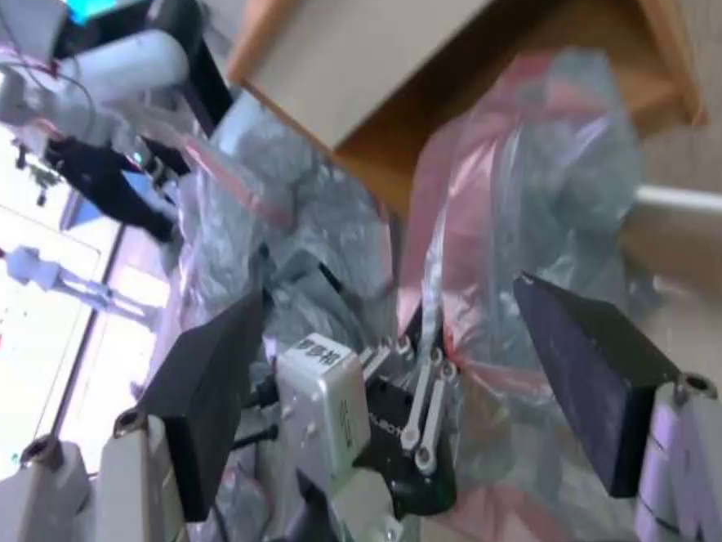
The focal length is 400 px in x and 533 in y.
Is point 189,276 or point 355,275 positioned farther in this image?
point 189,276

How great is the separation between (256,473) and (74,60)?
1.184 metres

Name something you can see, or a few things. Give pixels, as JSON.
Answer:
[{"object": "bag", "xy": [522, 197]}]

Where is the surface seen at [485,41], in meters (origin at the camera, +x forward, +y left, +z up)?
(0.728, -0.230, 0.318)

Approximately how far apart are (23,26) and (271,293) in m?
1.134

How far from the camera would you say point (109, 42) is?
1.389 metres

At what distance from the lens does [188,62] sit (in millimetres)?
1356

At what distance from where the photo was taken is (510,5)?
2.303 feet

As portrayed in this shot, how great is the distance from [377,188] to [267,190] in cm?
31.7

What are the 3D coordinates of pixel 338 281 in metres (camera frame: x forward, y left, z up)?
(0.847, 0.047, -0.017)

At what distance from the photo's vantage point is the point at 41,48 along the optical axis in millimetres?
1327

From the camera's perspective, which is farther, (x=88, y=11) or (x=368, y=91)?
(x=88, y=11)

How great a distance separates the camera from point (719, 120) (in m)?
0.473

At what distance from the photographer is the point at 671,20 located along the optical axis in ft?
1.489

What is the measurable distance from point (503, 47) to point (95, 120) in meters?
1.357

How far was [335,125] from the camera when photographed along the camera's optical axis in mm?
558

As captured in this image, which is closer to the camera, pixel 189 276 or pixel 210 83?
pixel 189 276

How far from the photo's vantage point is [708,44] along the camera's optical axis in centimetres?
50.4
